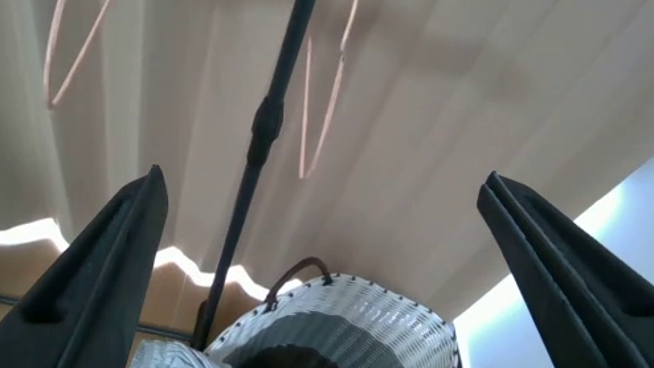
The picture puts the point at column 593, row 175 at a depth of 37.2 inches.
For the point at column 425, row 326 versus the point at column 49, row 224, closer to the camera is the point at column 425, row 326.
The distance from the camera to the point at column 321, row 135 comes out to 35.9 inches.
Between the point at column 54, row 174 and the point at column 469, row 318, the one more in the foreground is the point at column 54, row 174.
